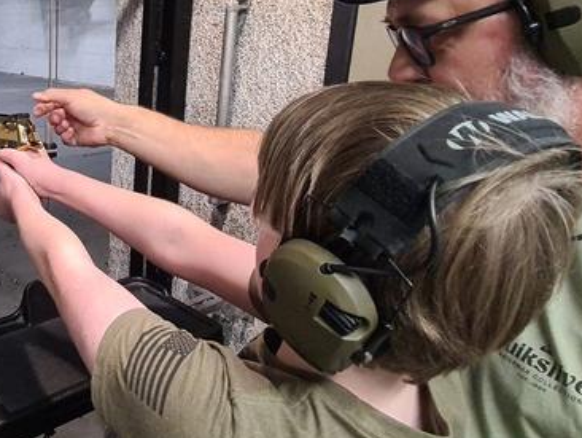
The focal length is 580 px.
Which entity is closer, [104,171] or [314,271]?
[314,271]

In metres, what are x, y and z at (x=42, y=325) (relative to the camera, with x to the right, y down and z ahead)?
(-0.45, 0.19, 1.02)

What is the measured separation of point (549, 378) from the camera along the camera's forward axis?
2.00 ft

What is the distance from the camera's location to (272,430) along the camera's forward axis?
1.51ft

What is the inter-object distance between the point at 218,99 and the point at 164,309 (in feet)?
1.63

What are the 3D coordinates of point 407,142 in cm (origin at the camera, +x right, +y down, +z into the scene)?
(7, -5, 39)

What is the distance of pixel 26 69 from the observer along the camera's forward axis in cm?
1149

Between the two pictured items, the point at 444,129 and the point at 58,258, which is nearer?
the point at 444,129

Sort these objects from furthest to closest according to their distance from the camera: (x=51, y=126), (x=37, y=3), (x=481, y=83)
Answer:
(x=37, y=3)
(x=51, y=126)
(x=481, y=83)

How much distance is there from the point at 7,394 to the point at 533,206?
30.1 inches

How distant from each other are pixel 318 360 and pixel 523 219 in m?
0.17

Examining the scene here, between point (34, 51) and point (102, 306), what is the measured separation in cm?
1233

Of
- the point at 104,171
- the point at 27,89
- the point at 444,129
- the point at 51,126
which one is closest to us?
the point at 444,129

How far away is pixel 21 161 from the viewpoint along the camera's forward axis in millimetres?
913

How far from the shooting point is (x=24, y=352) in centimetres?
94

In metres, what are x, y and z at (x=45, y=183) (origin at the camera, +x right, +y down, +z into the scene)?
(-0.40, -0.06, 0.91)

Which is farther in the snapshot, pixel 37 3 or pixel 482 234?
pixel 37 3

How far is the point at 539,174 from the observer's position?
43cm

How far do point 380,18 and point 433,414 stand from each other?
0.72 metres

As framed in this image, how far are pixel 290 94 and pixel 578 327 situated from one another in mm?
798

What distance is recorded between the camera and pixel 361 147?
42 cm

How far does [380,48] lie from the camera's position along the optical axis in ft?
3.51

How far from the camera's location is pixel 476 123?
1.35ft
